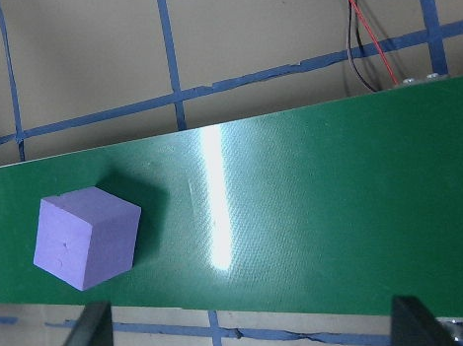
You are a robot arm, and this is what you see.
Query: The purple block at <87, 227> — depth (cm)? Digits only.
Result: 34.9
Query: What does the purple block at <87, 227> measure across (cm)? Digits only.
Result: 8.0
